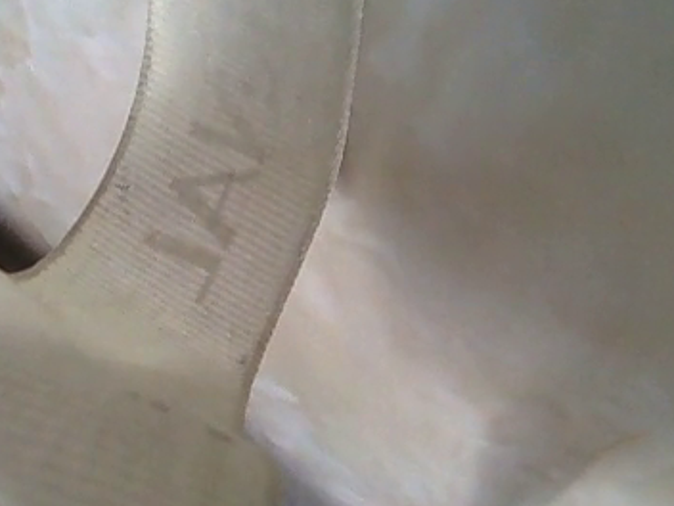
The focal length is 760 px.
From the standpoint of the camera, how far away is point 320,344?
5.01 inches

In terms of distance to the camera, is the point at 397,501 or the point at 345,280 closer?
the point at 345,280

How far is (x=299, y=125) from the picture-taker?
6.7cm

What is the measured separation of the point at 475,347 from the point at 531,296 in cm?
1.7

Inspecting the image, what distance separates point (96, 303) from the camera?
0.062 meters

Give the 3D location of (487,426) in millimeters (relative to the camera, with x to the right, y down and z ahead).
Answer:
(21, 25, 110)

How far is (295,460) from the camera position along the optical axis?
8.16 inches

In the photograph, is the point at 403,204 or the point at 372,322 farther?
the point at 372,322

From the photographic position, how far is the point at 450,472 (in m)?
0.134

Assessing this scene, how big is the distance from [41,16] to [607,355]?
8.5 cm

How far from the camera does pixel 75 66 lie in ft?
0.353

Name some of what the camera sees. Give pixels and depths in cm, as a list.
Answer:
- ribbon [194,280]: 6.6 cm

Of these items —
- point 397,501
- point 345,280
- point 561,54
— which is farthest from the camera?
point 397,501

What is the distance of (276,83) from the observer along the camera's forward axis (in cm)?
6.5

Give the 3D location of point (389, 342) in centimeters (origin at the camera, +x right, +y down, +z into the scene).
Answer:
(0.7, 1.3, 11.0)

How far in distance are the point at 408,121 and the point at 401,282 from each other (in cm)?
2.9

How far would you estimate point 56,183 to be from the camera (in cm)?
16.0

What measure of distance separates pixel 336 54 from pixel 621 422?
0.052 metres
